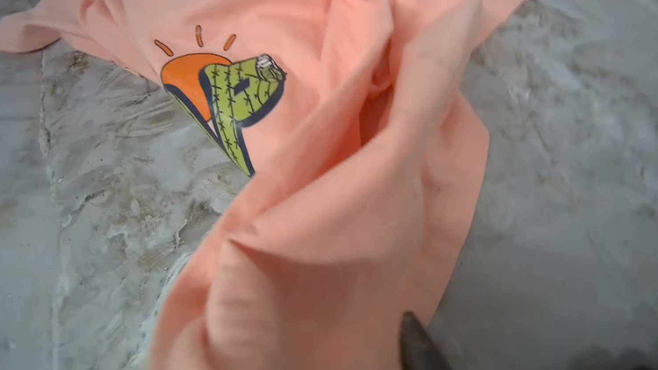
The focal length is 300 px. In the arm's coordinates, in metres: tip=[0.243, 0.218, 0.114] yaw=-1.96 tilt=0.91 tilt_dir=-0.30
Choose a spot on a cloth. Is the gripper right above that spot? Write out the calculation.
Cloth: pixel (311, 43)
Where the gripper would land: (351, 318)
Offset right in the image ≈ -0.021 m
Offset up in the image ≈ 0.164 m
Image right, in the arm's axes = (cos(yaw), sin(yaw)) = (cos(-1.96), sin(-1.96)) = (-0.379, -0.925)
Image up, in the arm's axes = (-sin(yaw), cos(yaw)) = (0.925, -0.379)
Move = offset right × image right + offset up × image up = -0.021 × (-0.379, -0.925) + 0.164 × (0.925, -0.379) = (0.160, -0.043) m
Target = tip + move = (0.243, 0.218) + (0.160, -0.043) = (0.403, 0.175) m
Length of the move = √(0.160² + (-0.043)²) = 0.166 m
Lined up (within 0.02 m)? 0.166 ≥ 0.02, so no
